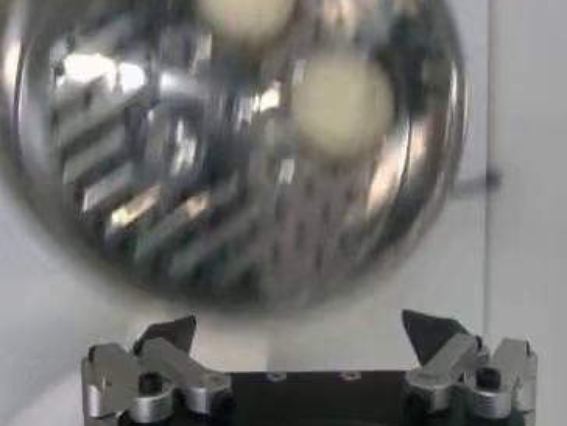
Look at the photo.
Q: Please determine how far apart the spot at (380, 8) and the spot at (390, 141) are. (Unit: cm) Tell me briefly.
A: Going straight from the spot at (380, 8) to the spot at (390, 141) covers 9.9cm.
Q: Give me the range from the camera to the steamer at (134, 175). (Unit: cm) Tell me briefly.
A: The distance between the lens and the steamer at (134, 175) is 35.2cm.
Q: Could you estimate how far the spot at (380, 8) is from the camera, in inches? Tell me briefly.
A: From where the picture was taken, the spot at (380, 8) is about 14.8in away.
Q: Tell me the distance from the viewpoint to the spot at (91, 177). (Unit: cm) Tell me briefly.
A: In camera coordinates, the spot at (91, 177) has a depth of 34.6cm.
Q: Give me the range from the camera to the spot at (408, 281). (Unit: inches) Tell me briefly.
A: The spot at (408, 281) lies at roughly 21.3in from the camera.
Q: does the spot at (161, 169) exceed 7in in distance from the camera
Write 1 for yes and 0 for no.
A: 1
